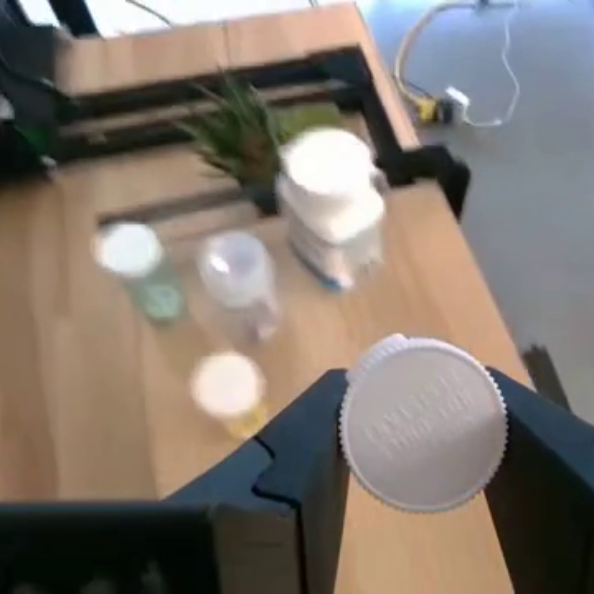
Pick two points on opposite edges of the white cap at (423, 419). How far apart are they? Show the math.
Physical size ≈ 2.7 cm
Edge pixels: (412, 512), (434, 338)
Size in pixels = √((434 − 412)² + (512 − 338)²) = 175 px
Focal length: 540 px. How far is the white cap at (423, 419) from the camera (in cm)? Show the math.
Distance = focal length × physical size / size in pixels = 540 × 2.7 / 175 = 8.3 cm
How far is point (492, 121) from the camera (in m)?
1.75
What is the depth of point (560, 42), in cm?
195.9
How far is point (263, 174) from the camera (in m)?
0.42
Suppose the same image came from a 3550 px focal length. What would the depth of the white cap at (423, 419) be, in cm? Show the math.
Distance = focal length × physical size / size in pixels = 3550 × 2.7 / 175 = 54.8 cm
